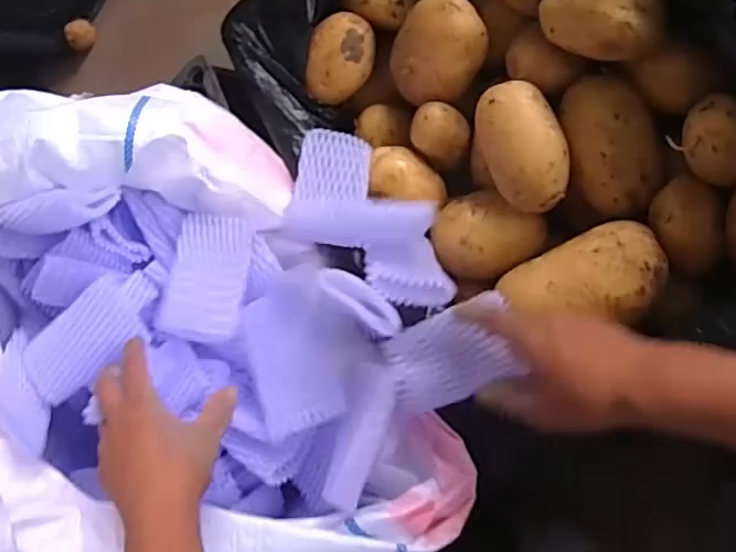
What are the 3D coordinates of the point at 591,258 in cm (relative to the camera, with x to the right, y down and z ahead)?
(15.5, -1.3, 45.6)

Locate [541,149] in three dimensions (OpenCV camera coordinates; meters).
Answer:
(0.122, -0.092, 0.470)

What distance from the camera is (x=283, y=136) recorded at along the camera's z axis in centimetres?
57.7

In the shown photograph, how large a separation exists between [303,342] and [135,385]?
5.08 inches

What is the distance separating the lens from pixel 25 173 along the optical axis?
0.46 m

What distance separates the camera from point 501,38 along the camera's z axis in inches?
21.17

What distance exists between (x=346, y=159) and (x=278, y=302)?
5.15 inches

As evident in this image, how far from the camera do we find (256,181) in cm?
52.0

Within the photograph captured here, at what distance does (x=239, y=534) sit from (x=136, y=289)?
0.633 feet

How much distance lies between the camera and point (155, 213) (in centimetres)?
51.3

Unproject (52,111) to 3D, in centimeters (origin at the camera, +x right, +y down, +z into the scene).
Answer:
(-23.7, -12.0, 45.2)

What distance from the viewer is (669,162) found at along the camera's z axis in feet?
1.56

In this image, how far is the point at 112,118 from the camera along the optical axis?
0.47m

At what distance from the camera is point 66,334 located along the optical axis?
0.48m

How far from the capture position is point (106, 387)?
428 mm

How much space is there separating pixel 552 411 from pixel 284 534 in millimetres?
202

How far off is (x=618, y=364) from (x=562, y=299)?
15.0 cm
